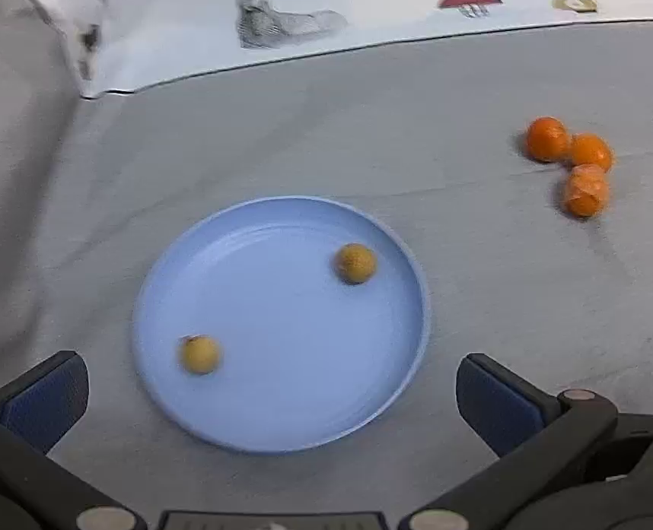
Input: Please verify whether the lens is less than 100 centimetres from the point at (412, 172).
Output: yes
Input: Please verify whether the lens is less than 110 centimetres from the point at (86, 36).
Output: yes
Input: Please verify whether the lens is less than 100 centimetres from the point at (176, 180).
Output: yes
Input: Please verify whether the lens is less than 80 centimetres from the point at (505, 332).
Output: yes
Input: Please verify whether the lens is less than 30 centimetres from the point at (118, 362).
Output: no
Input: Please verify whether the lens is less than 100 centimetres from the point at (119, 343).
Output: yes
